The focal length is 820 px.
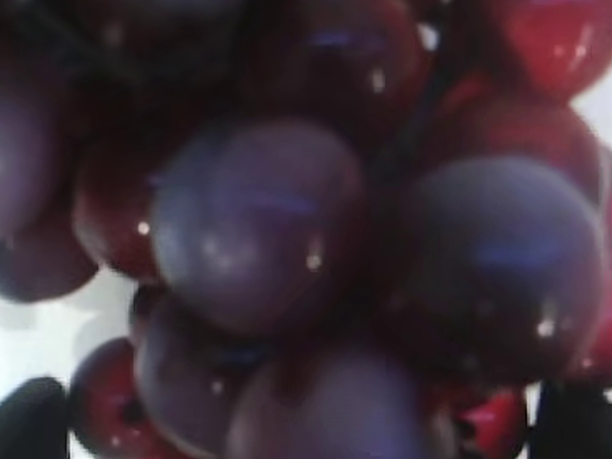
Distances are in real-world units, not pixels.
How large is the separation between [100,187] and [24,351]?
0.256ft

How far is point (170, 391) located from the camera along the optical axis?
3.11 inches

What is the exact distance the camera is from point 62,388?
0.378ft

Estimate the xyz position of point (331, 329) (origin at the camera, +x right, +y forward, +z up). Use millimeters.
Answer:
(2, 73, -9)

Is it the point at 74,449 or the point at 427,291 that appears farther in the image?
the point at 74,449

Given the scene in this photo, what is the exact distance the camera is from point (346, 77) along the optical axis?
0.083 metres

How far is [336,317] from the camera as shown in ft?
0.242

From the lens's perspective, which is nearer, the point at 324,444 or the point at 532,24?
the point at 324,444

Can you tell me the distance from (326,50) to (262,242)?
0.084ft

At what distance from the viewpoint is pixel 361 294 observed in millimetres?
75

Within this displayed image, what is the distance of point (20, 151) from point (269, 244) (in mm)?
25

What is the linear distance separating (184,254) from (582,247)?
3.4 cm

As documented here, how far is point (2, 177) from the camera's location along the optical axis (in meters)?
0.073

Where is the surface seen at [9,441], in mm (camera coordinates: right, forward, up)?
(-35, 96, -25)

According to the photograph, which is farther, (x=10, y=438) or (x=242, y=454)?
(x=10, y=438)

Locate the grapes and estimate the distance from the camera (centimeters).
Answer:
(300,277), 6.8 centimeters

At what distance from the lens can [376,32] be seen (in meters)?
0.084

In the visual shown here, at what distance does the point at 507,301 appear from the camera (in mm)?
69
